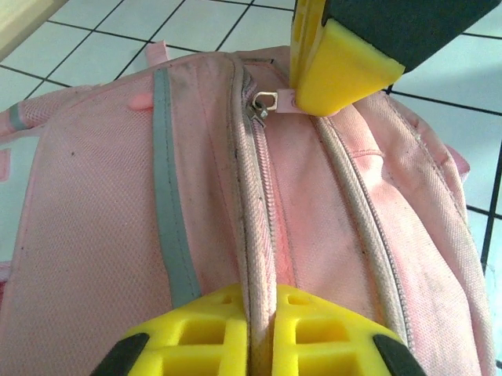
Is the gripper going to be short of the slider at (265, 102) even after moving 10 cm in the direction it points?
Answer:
Nope.
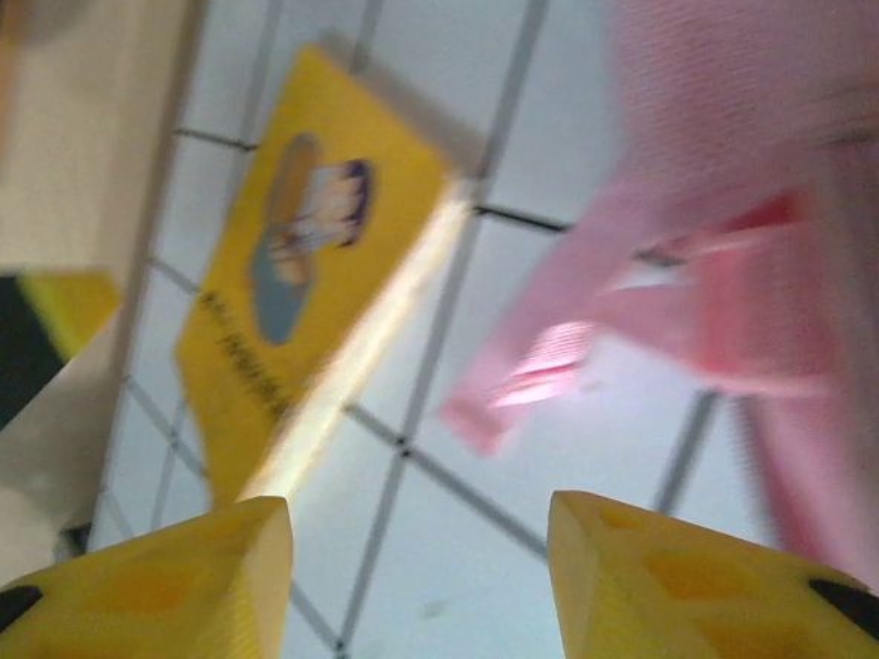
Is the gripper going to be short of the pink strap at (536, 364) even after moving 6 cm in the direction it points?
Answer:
Yep.
